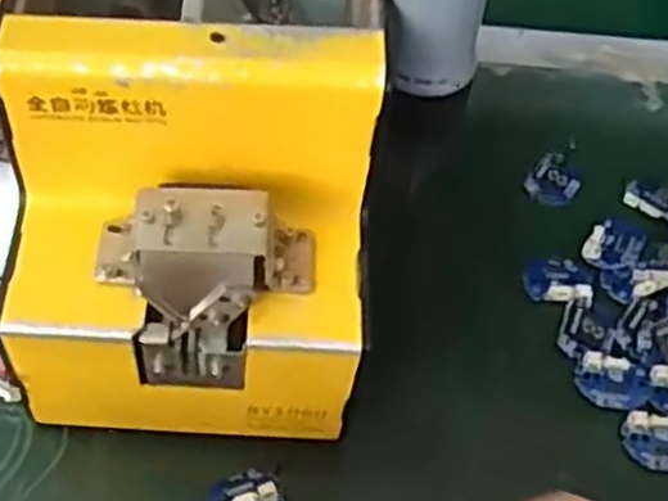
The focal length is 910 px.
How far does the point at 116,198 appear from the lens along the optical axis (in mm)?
321

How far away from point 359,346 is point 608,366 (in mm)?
141

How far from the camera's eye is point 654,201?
0.447 meters

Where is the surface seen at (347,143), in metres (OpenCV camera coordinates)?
(0.003, -0.035, 0.298)

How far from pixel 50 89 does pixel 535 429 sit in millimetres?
229

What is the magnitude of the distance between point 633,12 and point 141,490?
68.7 centimetres

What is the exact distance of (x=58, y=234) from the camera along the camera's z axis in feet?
1.037

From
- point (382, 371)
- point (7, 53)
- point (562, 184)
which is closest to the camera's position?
point (7, 53)

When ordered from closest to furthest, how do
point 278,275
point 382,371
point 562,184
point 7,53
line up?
point 7,53, point 278,275, point 382,371, point 562,184

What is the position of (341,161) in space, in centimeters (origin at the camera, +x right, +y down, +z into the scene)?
(0.1, -2.9, 30.5)

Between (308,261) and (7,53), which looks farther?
(308,261)

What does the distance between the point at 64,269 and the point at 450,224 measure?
187 millimetres

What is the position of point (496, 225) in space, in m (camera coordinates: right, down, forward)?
(0.073, -0.011, 0.433)

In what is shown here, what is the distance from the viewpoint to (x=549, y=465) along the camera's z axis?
0.367 meters

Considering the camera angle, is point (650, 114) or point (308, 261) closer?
point (308, 261)

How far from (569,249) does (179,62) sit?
225mm

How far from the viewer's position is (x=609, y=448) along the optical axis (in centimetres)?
37.3

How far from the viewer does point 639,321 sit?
40.5 centimetres

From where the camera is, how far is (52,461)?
1.128 feet

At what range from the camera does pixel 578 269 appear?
42.3 cm

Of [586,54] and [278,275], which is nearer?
[278,275]

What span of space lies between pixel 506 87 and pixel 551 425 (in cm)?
18.3

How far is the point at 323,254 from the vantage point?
12.46 inches
